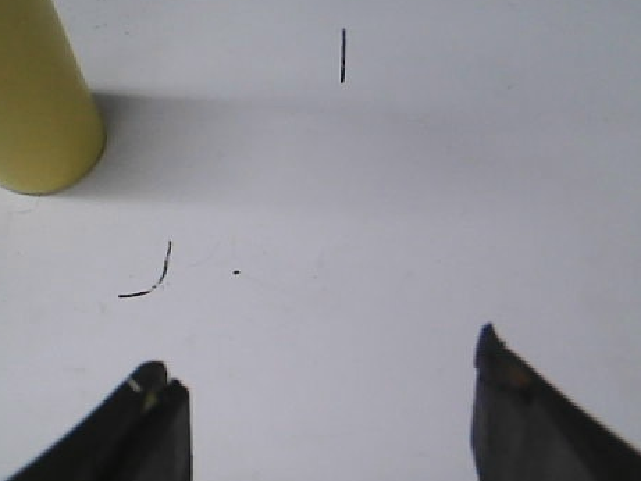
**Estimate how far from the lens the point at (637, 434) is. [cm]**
32.0

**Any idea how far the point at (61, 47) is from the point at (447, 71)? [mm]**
214

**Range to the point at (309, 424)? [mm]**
312

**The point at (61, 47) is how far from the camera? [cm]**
28.8

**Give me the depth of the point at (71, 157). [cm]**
33.3

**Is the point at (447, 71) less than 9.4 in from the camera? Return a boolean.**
False

